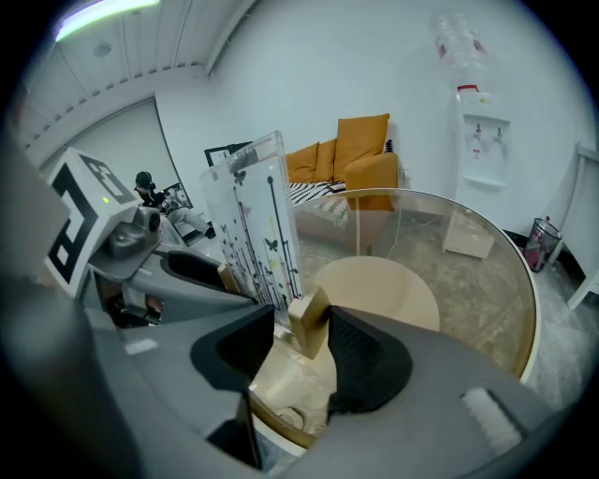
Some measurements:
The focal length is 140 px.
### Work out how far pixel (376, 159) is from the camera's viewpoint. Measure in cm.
52.8 cm

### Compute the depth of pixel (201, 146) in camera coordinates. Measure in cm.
168.7 cm

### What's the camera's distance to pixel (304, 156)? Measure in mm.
1092 mm

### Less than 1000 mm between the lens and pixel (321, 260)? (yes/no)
yes

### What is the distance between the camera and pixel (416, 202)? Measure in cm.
35.4 cm

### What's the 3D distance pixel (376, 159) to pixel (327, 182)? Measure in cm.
44.6 cm

